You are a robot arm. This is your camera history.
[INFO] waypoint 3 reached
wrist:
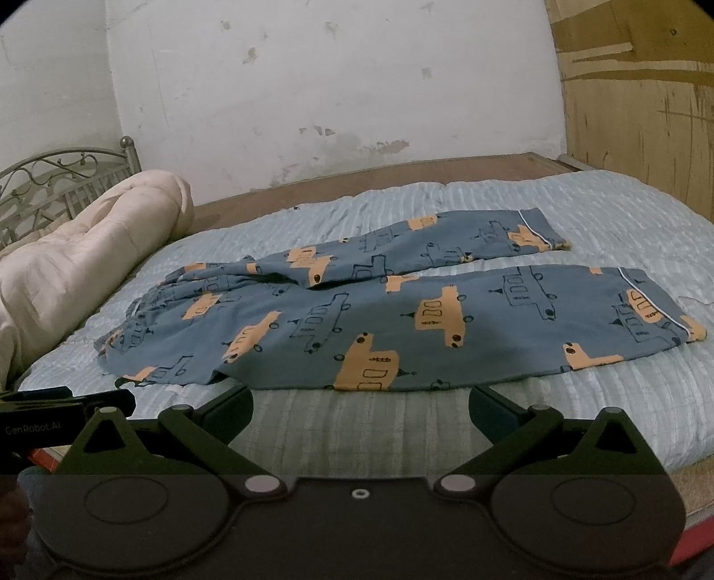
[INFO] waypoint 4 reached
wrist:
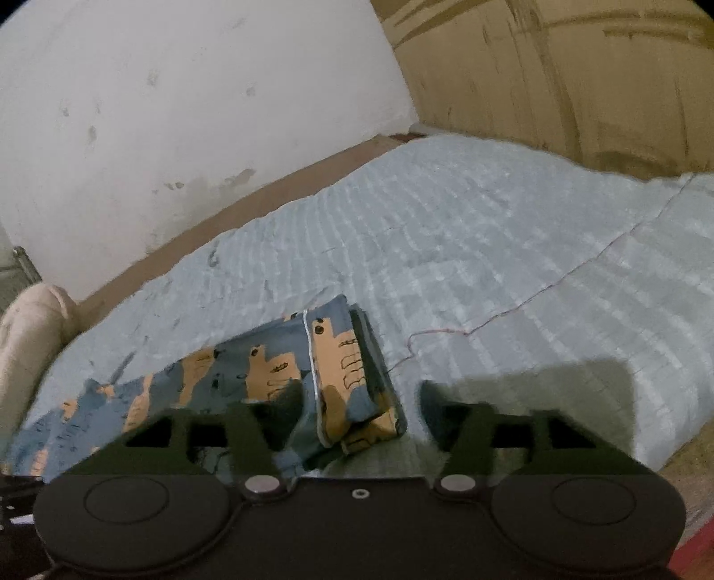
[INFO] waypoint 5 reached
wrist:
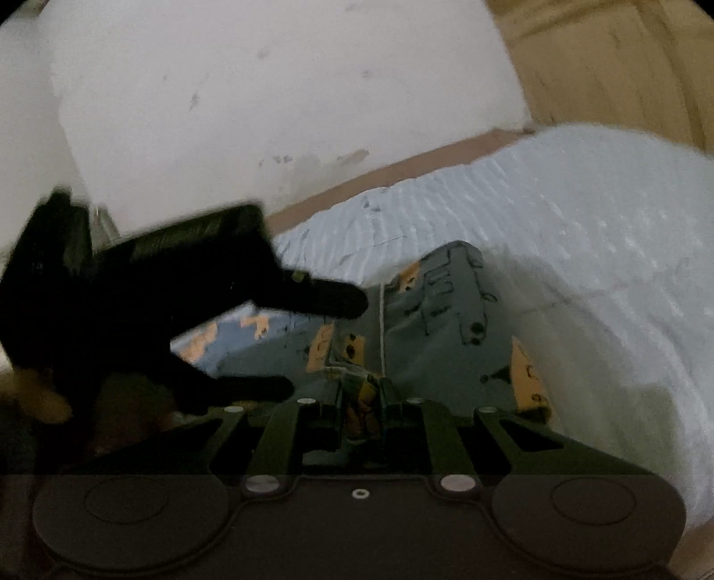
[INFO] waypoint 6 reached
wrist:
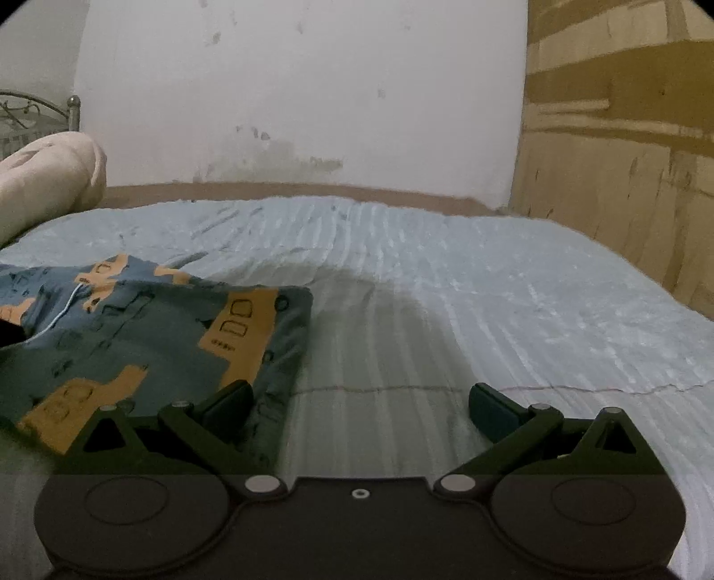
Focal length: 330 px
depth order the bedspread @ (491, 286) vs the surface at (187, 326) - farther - the bedspread @ (491, 286)
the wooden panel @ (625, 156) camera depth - 0.58m
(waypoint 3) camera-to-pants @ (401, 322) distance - 0.28m
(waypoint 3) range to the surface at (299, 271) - 0.36m
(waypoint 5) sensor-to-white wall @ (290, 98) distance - 1.23m
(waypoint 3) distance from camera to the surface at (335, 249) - 0.48m
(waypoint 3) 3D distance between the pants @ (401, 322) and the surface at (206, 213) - 1.42m
